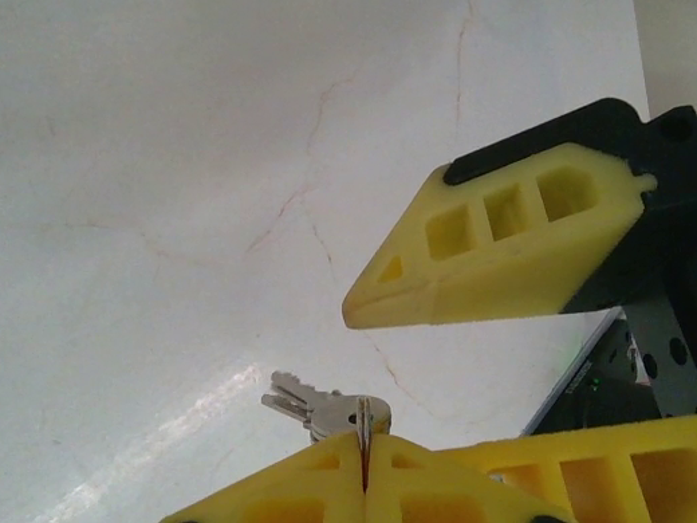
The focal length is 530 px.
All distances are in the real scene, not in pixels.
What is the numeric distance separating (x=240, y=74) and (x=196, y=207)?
59 mm

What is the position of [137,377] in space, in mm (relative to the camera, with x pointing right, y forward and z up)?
(-78, 194, -43)

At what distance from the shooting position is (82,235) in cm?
18.1

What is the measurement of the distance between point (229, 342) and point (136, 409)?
0.143 ft

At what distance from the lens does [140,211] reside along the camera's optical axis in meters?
0.194

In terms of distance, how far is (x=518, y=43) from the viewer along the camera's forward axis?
36.0 centimetres

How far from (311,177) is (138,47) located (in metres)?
0.088

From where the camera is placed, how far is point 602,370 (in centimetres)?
44.4

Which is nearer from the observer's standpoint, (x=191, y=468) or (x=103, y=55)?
(x=103, y=55)

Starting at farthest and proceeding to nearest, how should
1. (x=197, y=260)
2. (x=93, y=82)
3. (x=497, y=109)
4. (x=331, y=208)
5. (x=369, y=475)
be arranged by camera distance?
(x=497, y=109) > (x=331, y=208) > (x=197, y=260) > (x=93, y=82) > (x=369, y=475)

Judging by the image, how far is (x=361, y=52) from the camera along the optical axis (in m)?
0.264

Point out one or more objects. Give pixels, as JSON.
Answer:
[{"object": "key", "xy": [312, 402]}]

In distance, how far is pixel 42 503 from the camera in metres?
0.175

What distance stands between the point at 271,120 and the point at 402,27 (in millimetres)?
105

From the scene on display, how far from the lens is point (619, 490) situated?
0.081 metres

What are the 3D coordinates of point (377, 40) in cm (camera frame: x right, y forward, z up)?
(1.5, 27.1, 11.3)

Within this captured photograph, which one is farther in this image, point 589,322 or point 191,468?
point 589,322

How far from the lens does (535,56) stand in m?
0.376
